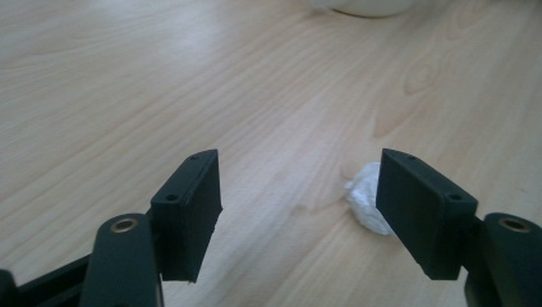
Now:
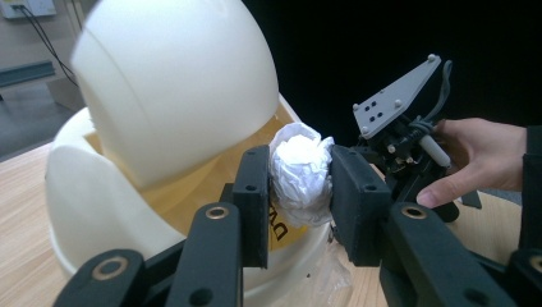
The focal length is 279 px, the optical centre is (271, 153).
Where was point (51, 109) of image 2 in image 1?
out of view
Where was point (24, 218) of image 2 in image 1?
out of view
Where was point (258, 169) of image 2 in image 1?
on the gripper
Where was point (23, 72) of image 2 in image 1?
out of view
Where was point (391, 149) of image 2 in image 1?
out of view
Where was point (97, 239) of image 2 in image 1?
out of view
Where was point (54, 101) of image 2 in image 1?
out of view
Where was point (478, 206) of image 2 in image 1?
out of view
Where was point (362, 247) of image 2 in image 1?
on the gripper
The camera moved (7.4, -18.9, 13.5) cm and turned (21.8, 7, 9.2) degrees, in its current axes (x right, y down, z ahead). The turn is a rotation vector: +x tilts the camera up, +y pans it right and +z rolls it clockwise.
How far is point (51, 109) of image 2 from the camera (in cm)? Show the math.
Same point in image 1: out of view, so can't triangulate
Depth: about 153.2 cm
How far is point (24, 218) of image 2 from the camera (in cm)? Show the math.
Same point in image 1: out of view, so can't triangulate
Depth: about 28.3 cm
